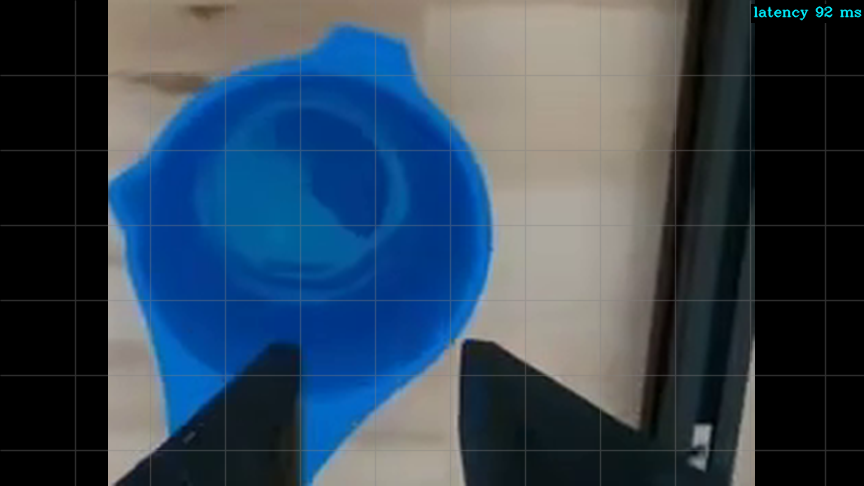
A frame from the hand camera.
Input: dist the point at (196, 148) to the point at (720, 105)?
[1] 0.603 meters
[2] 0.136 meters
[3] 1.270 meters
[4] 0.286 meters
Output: [2] 0.136 meters
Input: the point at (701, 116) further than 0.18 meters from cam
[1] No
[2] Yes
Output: [2] Yes
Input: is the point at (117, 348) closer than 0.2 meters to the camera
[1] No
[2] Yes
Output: [1] No
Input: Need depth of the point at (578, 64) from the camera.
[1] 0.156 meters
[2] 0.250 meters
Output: [2] 0.250 meters
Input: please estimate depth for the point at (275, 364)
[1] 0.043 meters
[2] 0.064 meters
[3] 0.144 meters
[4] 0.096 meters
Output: [4] 0.096 meters
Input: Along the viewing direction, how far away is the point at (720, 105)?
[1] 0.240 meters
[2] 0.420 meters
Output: [1] 0.240 meters
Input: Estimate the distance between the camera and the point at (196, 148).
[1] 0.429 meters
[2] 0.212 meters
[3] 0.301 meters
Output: [2] 0.212 meters
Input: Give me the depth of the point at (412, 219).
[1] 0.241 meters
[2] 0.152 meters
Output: [1] 0.241 meters
